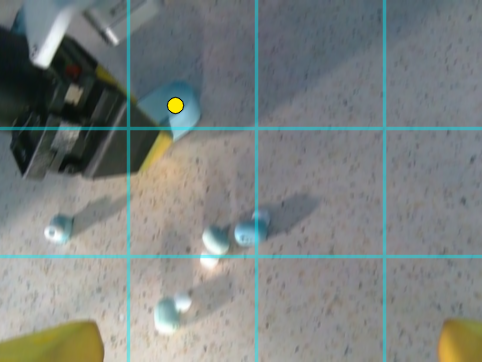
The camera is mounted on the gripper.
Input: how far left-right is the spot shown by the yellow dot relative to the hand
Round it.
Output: Seen from the wrist camera, the spot shown by the yellow dot is offset from the fingertips by 7 centimetres to the left.
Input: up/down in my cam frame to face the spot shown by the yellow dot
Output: To aim directly at the spot shown by the yellow dot, the end effector must shift, in its own camera frame, up.
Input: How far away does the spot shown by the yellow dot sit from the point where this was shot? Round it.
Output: The z-distance from the camera to the spot shown by the yellow dot is 26 centimetres.
